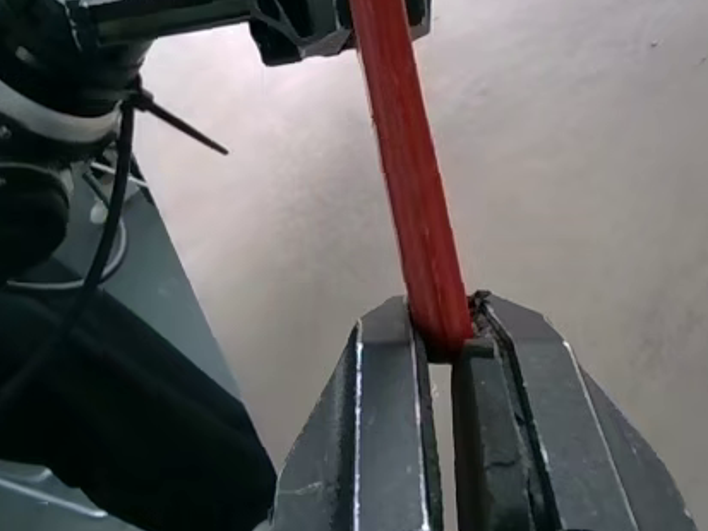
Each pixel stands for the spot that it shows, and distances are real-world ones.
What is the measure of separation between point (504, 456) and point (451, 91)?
0.805 ft

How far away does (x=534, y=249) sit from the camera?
0.222m

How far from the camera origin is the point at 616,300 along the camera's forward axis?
196mm

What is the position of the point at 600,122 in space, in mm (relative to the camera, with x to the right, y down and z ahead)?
(85, -49, 230)

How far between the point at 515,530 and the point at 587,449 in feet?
0.035

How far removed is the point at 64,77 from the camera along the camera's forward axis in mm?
232

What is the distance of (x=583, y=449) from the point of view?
0.211ft

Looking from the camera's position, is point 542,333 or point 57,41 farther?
point 57,41

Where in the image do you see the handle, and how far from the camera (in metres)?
(386,101), 0.078 metres

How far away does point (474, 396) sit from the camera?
72 mm

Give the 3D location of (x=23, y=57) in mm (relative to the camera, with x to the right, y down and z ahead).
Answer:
(-110, -70, 226)

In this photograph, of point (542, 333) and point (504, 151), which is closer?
point (542, 333)

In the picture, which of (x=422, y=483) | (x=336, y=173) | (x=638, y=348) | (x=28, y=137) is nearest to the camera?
(x=422, y=483)

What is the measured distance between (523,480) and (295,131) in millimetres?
317

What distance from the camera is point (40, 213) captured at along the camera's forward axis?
0.859 ft

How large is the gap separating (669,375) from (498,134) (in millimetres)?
117

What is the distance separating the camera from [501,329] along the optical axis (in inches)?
3.19

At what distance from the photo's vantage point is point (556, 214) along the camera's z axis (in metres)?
0.223
